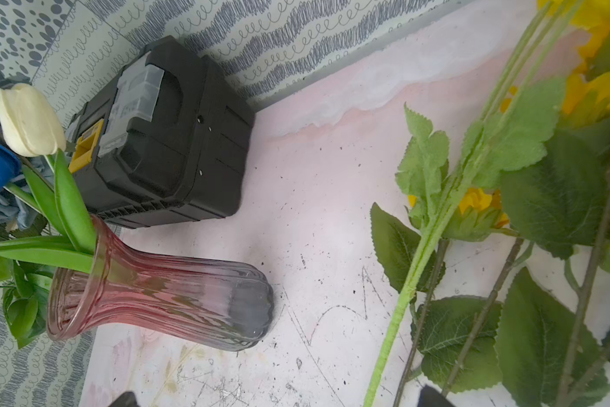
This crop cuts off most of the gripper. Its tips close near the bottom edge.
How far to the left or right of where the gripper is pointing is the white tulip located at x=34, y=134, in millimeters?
left: 163 mm
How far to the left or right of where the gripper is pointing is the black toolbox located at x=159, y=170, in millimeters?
left: 145 mm
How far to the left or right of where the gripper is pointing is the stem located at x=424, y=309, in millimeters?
right: 126 mm
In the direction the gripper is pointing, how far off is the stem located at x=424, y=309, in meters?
~0.136 m
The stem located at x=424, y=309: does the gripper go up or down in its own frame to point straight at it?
down
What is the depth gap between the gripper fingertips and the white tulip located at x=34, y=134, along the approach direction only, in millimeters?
~142 mm
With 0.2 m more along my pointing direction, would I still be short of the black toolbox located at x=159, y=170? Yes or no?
yes
